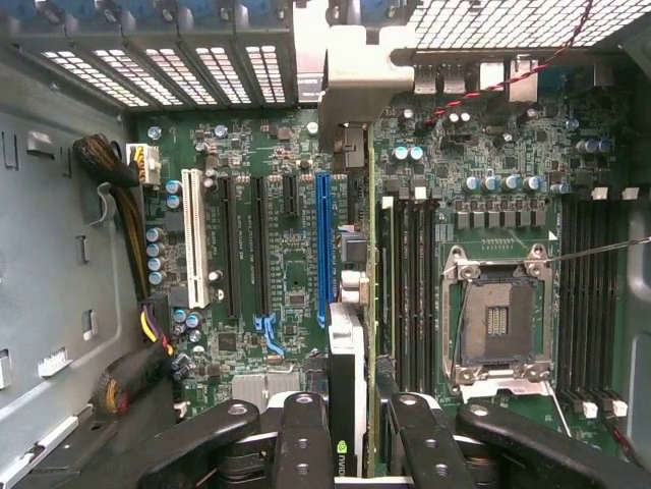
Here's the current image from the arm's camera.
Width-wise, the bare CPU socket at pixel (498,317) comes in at 5 cm.
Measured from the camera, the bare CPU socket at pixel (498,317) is 27 cm away.
